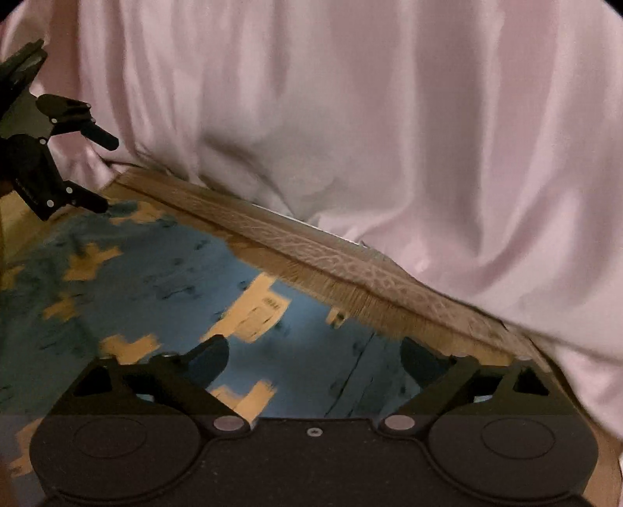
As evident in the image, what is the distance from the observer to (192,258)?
247 mm

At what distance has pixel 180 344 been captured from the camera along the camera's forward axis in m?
0.19

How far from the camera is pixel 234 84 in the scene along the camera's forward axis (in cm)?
19.4

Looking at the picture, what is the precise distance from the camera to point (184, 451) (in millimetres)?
43

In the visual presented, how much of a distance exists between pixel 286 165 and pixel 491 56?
201 millimetres

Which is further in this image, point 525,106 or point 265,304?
point 265,304

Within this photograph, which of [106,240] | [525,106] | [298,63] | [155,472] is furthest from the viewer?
[106,240]

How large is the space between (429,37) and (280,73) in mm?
106

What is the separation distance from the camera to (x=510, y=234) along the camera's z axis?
17.9 centimetres

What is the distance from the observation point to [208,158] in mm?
283

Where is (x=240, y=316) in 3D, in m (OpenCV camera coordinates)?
(-0.057, 0.036, 0.213)

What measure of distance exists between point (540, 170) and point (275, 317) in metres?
0.22

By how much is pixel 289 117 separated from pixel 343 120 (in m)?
0.04

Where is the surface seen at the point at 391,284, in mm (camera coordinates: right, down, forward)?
(63, 13, 240)

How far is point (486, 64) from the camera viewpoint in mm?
121

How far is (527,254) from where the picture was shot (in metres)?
0.17

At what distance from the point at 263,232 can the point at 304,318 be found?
10.1 centimetres

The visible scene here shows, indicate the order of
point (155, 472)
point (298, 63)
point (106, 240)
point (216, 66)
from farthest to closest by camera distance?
1. point (106, 240)
2. point (216, 66)
3. point (298, 63)
4. point (155, 472)

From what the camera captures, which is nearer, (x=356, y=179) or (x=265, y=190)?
(x=356, y=179)

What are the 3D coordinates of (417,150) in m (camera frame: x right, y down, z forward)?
(0.078, -0.091, 0.201)

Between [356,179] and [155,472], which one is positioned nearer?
[155,472]

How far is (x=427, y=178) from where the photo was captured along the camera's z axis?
21.5cm

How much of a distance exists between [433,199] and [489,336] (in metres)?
0.12
